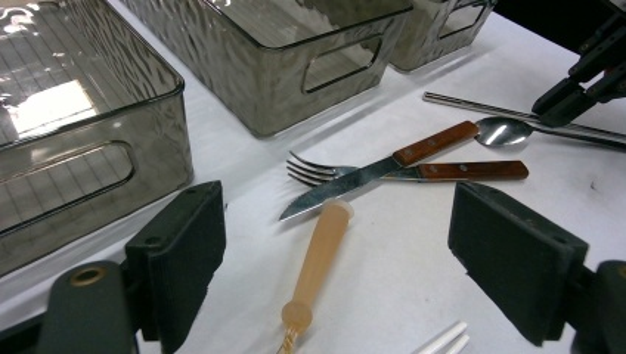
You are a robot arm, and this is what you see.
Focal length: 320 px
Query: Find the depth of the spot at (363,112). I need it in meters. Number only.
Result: 0.286
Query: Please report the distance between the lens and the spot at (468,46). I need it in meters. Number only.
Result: 0.403
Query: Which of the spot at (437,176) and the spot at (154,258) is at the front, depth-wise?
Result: spot at (154,258)
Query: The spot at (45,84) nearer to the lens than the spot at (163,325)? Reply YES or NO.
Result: NO
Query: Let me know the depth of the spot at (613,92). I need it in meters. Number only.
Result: 0.267
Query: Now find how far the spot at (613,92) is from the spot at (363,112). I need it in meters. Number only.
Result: 0.208
